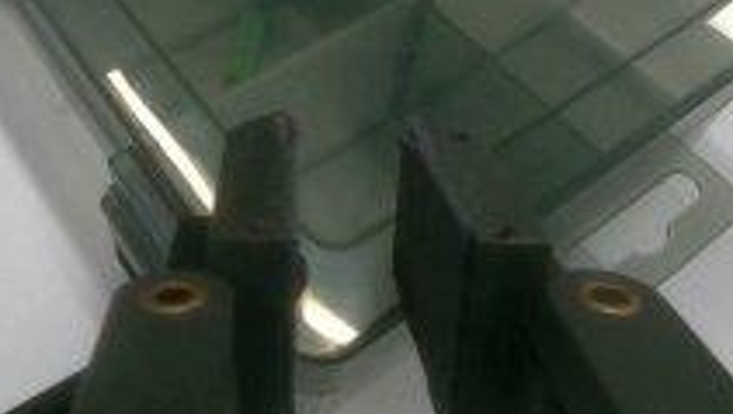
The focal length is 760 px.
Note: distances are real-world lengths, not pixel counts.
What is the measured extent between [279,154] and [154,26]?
0.338 ft

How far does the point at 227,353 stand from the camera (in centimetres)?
6.2

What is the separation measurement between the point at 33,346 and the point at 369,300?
8.8cm

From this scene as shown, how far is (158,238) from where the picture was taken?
0.107 meters

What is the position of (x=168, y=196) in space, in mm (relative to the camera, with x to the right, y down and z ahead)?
(-28, -1, 106)

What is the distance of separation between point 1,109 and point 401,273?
0.412ft

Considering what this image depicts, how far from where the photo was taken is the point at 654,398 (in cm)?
6.2

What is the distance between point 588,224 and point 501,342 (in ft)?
0.138

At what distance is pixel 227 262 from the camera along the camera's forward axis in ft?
0.237

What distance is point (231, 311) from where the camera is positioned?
67 millimetres

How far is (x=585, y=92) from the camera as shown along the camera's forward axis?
5.16 inches

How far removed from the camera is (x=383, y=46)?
0.149 m

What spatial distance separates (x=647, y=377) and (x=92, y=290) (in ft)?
0.398

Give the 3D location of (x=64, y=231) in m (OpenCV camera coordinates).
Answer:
(-0.066, 0.006, 0.161)

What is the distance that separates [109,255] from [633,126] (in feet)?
0.349

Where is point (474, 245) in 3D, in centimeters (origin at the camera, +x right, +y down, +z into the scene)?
(1.0, 0.4, 7.6)

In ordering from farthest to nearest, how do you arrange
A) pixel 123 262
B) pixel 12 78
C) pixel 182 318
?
pixel 12 78
pixel 123 262
pixel 182 318

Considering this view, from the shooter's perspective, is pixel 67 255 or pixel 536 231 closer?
pixel 536 231

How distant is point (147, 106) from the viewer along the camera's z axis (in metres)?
0.115

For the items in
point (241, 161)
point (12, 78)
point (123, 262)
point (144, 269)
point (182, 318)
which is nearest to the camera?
point (182, 318)

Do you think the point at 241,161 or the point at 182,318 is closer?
the point at 182,318

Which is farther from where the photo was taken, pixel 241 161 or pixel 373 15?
pixel 373 15

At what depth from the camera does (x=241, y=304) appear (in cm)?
7.3
